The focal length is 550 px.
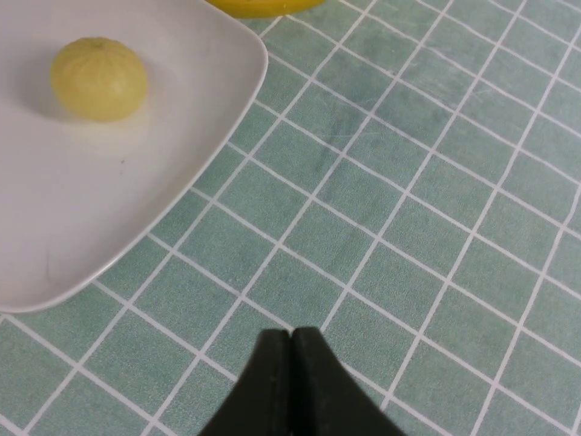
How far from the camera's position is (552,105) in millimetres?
412

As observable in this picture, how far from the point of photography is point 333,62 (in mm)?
403

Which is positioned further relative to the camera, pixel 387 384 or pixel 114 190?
pixel 114 190

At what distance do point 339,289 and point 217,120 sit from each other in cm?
13.1

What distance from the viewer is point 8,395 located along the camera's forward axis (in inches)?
10.80

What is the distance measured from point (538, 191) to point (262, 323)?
20.7 cm

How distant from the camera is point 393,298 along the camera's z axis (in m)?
0.326

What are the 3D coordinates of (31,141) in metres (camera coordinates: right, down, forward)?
(-0.158, -0.047, 0.331)

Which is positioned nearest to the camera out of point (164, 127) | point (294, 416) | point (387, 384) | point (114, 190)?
point (294, 416)

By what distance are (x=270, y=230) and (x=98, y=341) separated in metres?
0.118

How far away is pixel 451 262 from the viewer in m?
0.342

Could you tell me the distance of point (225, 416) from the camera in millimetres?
80

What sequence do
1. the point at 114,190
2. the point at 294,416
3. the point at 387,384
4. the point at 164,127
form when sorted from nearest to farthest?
1. the point at 294,416
2. the point at 387,384
3. the point at 114,190
4. the point at 164,127

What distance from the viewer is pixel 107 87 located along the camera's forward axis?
31.4cm

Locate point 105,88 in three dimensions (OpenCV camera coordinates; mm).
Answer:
(-107, -75, 314)

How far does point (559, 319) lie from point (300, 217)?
0.542ft

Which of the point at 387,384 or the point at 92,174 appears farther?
the point at 92,174

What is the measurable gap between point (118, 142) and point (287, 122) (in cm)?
11.2

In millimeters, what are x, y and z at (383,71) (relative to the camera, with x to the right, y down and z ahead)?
(67, -107, 406)

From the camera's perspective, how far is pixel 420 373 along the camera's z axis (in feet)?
1.011

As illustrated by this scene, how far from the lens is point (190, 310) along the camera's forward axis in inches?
12.06

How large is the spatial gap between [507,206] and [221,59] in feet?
0.697

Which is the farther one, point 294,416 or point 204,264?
point 204,264
